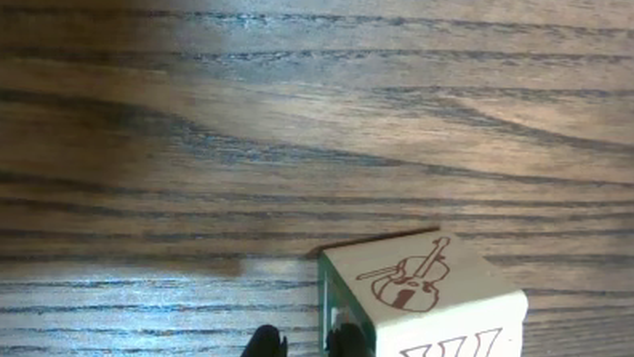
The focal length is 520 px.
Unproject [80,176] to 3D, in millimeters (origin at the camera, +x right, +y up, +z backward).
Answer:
(-42, 0, -92)

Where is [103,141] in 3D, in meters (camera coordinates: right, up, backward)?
(-0.038, 0.007, -0.091)

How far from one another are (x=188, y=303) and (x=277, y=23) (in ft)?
0.193

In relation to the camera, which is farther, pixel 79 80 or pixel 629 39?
pixel 629 39

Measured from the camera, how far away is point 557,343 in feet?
0.485

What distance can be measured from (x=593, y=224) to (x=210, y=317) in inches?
3.91

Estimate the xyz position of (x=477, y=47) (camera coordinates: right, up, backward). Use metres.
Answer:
(0.033, 0.027, -0.108)

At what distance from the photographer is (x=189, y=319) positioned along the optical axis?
10.8 cm

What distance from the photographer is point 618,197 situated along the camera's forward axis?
0.136 m

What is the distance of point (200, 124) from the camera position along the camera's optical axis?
3.75 inches

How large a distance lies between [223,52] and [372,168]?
3.9 cm

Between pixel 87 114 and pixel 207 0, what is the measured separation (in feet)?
0.094

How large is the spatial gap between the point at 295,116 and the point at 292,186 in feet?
0.048

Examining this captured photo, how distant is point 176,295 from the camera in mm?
105

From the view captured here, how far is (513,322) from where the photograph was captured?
0.095 meters

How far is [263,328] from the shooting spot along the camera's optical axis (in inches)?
3.57

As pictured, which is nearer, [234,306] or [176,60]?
[176,60]

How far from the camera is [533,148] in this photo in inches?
4.79

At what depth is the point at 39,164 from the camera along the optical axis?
8.9cm

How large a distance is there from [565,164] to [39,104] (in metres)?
0.115
